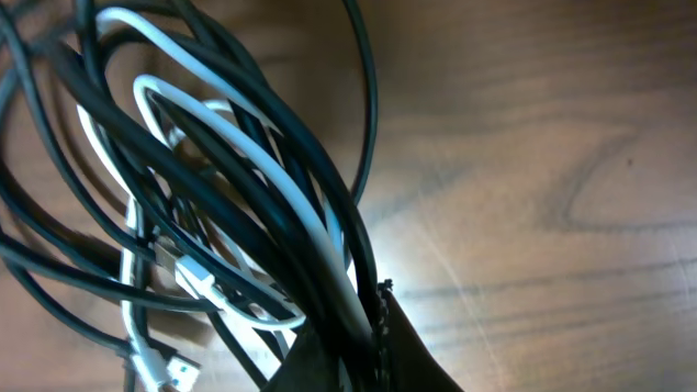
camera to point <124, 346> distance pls 0.169 m
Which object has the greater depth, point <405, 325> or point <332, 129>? point <332, 129>
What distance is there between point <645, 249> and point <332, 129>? 0.171 m
